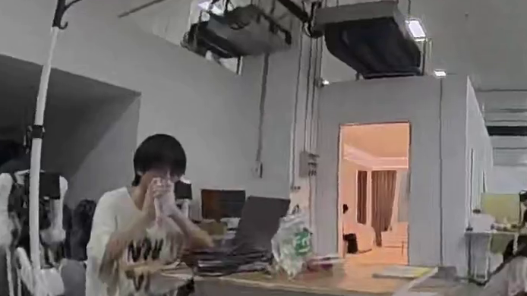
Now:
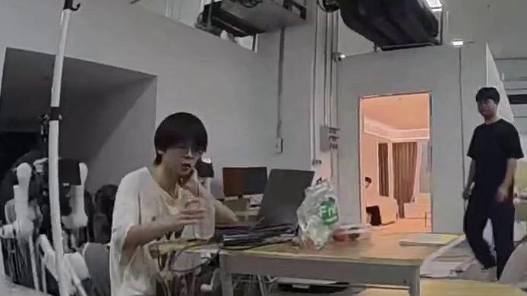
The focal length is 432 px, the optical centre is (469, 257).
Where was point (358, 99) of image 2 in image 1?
[339, 125]
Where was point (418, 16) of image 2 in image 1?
[401, 45]
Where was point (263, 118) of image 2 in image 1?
[243, 141]
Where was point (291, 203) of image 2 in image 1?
[266, 232]
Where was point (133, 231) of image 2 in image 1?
[109, 250]
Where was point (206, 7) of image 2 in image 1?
[192, 27]
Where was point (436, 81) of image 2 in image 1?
[416, 111]
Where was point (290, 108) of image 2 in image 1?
[271, 133]
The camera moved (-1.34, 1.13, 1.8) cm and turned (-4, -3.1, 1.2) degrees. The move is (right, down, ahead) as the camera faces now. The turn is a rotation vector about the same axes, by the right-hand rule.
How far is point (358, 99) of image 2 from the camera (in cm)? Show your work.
Match in image 1: (339, 125)
Lens distortion: too large to triangulate
Estimated depth ~ 617.5 cm
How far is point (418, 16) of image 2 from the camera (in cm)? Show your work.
Match in image 1: (401, 45)
Lens distortion: too large to triangulate
Estimated depth ~ 498.3 cm
